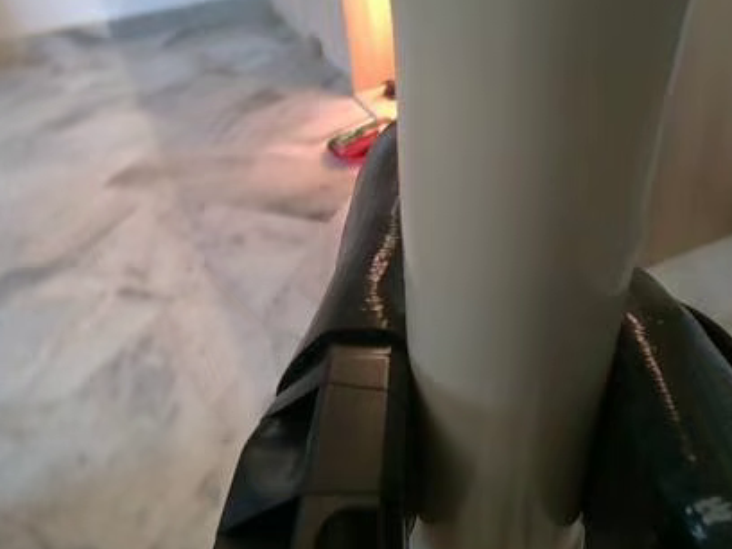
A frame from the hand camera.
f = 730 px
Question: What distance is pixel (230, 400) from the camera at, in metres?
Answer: Approximately 1.139 metres.

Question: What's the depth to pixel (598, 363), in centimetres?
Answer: Estimated at 6.6 centimetres.

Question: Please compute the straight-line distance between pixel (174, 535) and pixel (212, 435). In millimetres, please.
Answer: My estimate is 154 millimetres.

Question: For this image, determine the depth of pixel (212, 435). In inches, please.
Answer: Depth: 43.1 inches.

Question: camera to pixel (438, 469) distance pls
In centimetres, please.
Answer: I'd say 7.6 centimetres.

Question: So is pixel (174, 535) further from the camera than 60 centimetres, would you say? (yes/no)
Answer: yes

